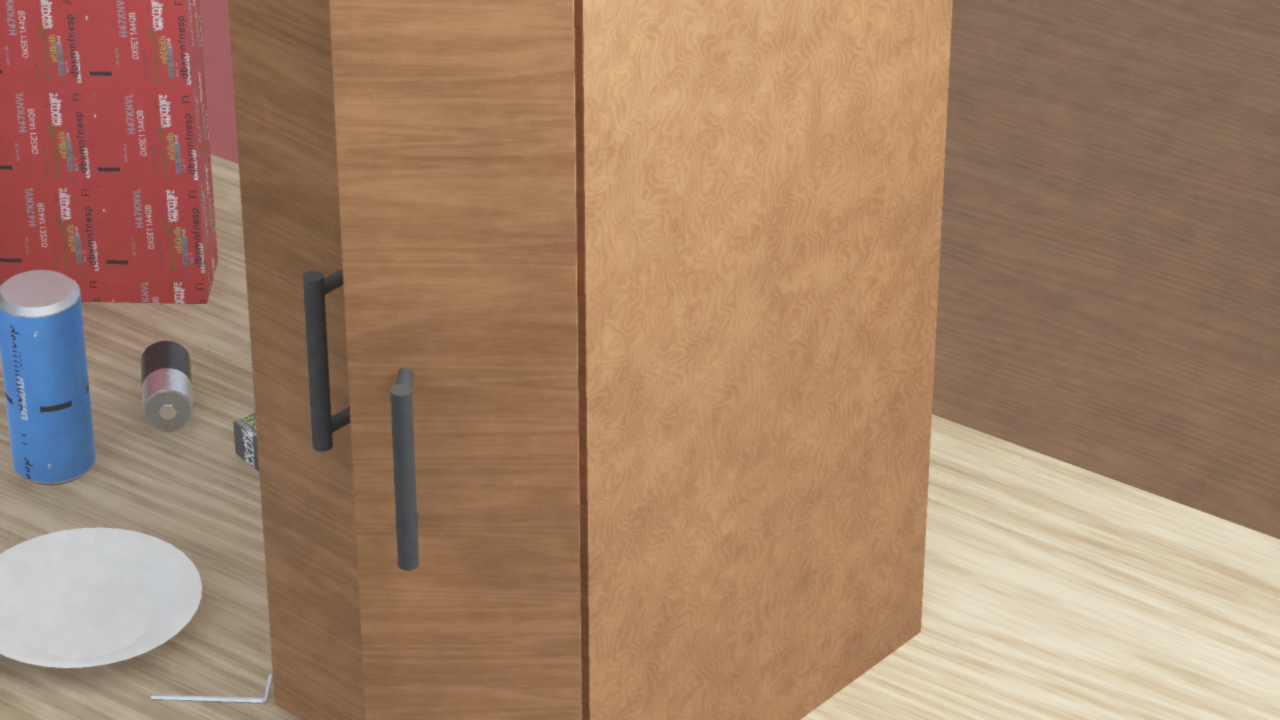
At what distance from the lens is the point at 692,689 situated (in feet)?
6.88

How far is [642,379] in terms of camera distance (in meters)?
1.95

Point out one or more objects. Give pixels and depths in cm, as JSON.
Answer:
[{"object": "plate", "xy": [93, 597], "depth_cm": 229.4}, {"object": "hex key", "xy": [219, 699], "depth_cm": 221.2}]

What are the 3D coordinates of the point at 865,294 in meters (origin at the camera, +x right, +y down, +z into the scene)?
(0.125, -0.036, 2.082)

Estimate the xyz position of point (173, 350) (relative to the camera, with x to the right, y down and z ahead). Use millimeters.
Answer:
(-308, -6, 2478)

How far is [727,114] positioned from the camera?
191.7cm

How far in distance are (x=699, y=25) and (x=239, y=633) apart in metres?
0.59

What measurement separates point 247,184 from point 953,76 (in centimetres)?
272.5

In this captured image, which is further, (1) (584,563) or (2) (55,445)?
(2) (55,445)

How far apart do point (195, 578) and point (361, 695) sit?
0.19m

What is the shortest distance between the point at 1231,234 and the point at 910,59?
2.37 m

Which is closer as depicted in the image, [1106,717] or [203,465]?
[1106,717]

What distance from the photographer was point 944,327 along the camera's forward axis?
4.17 meters

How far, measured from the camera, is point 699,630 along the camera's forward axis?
6.819ft

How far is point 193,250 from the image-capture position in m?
2.56

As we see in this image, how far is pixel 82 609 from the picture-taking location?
2.28m

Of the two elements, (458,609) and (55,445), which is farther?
(55,445)

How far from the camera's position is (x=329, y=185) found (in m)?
1.96
